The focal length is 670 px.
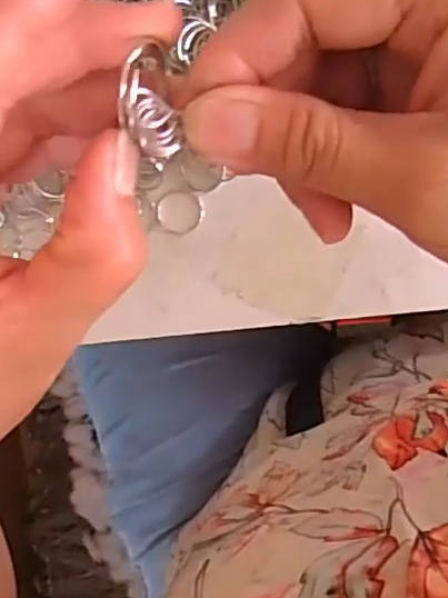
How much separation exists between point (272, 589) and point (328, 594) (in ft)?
0.068

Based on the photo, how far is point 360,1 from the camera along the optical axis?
0.458ft

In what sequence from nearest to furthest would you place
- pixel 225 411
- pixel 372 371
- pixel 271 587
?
1. pixel 271 587
2. pixel 372 371
3. pixel 225 411

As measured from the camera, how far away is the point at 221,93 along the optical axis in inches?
5.86

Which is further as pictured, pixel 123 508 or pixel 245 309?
pixel 123 508

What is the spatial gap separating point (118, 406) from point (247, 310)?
12.5 cm

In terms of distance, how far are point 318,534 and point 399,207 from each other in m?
0.146

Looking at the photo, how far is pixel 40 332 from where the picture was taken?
15.8 centimetres

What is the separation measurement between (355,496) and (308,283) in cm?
13.0

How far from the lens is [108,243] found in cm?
15.0

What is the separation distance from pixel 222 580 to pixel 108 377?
20.3cm

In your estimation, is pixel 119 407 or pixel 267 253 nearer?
pixel 267 253

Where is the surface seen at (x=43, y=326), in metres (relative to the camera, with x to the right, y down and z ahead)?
(-0.041, 0.006, 0.156)

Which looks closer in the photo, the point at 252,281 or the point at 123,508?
the point at 252,281

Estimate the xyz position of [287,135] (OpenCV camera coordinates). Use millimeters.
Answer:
(14, -37, 149)

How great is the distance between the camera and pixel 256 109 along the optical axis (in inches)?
5.91

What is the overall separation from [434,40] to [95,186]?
3.11 inches

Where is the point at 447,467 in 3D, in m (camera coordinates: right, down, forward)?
(0.085, 0.064, 0.255)

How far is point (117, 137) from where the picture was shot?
149 mm

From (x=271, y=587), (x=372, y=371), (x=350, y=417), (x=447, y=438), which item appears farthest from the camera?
(x=372, y=371)

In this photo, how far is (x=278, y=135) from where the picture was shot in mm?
150

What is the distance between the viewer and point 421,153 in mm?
141

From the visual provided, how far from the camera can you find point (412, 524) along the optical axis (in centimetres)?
23.0
